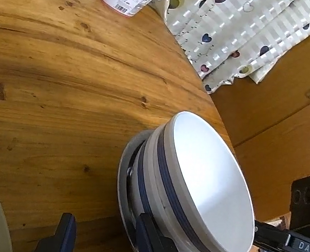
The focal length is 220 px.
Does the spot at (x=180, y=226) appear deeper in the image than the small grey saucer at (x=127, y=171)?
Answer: no
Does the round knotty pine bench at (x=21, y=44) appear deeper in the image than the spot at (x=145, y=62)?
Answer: no
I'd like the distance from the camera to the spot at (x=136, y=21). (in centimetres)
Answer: 44.8
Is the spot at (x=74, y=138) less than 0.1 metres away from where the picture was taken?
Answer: no
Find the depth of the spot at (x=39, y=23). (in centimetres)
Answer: 21.6
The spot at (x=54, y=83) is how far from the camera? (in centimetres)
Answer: 18.4
